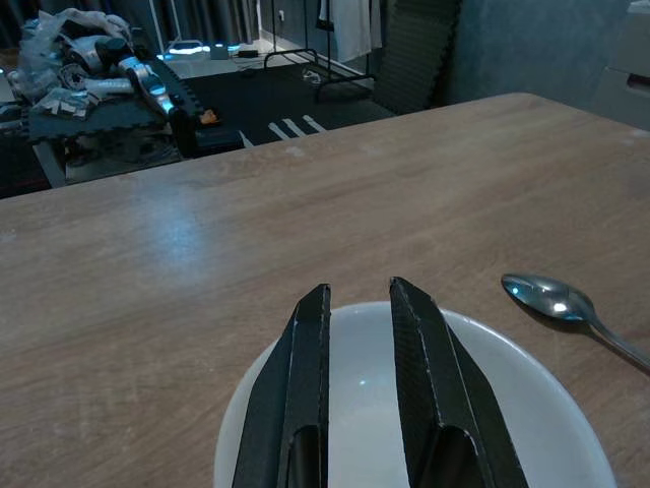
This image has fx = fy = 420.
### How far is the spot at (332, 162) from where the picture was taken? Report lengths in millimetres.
474 mm

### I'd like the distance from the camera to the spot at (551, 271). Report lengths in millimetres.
315 mm

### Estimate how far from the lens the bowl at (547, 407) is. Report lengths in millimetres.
189 mm

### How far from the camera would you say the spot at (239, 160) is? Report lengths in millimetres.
477 mm

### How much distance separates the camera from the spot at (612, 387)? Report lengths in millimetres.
231 mm

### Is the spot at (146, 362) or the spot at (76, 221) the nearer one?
The spot at (146, 362)

